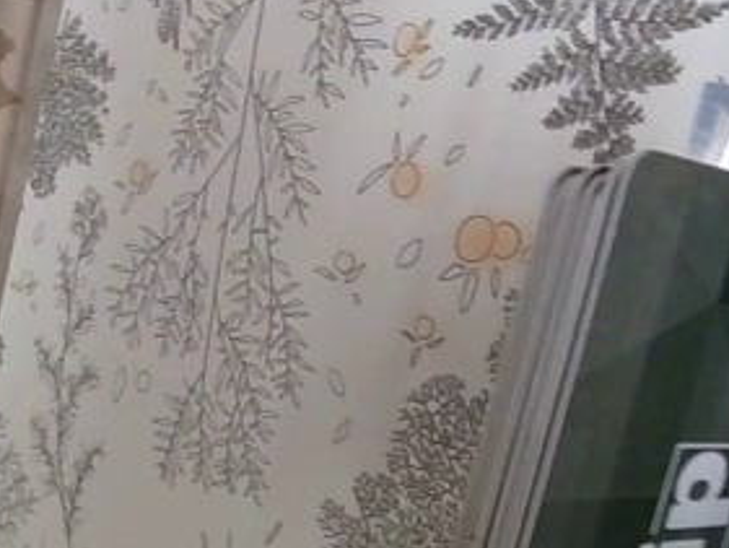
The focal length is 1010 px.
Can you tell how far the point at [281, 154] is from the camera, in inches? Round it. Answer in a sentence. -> The point at [281, 154] lies at roughly 11 inches from the camera.
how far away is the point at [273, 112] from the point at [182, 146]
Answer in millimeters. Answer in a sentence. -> In the real scene, the point at [182, 146] and the point at [273, 112] are separated by 36 millimeters, point to point.
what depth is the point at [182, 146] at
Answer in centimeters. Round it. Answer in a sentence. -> The point at [182, 146] has a depth from the camera of 29 centimeters.
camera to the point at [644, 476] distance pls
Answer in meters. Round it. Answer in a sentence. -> The point at [644, 476] sits 0.10 meters from the camera.
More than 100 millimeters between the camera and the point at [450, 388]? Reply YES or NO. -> YES.
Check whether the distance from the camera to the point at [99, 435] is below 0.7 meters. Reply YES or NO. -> YES.
